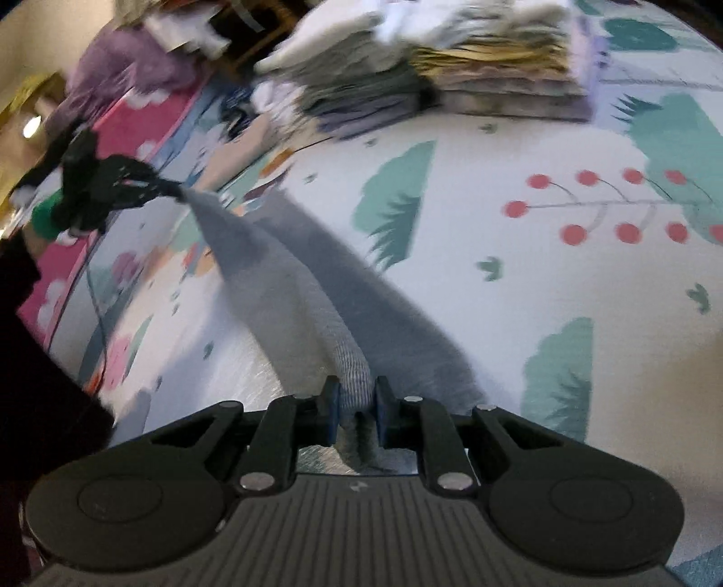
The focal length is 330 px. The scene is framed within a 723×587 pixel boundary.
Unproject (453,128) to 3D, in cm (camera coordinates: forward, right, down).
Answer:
(39.5, 13.0, -24.1)

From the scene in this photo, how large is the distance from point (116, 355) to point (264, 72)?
0.69 meters

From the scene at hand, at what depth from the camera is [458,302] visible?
0.27m

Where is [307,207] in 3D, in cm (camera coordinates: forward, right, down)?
(47.3, -7.2, -14.5)

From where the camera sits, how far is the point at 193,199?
409 mm

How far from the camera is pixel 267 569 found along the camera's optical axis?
0.119 feet

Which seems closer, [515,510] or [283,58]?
[515,510]

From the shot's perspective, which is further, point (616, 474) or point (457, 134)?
point (457, 134)

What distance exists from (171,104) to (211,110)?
18.3 centimetres

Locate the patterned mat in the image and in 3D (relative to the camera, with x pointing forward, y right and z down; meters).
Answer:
(542,280), at (0.237, 0.147, -0.020)

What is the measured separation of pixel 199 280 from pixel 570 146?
1.953ft

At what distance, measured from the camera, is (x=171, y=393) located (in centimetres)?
42.8

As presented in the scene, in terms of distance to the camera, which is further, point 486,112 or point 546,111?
point 486,112

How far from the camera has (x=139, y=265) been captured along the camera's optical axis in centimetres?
88.2

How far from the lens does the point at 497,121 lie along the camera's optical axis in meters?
0.36

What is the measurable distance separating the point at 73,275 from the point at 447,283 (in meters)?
1.09

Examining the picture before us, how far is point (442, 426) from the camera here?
0.08 meters

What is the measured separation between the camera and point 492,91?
330 millimetres
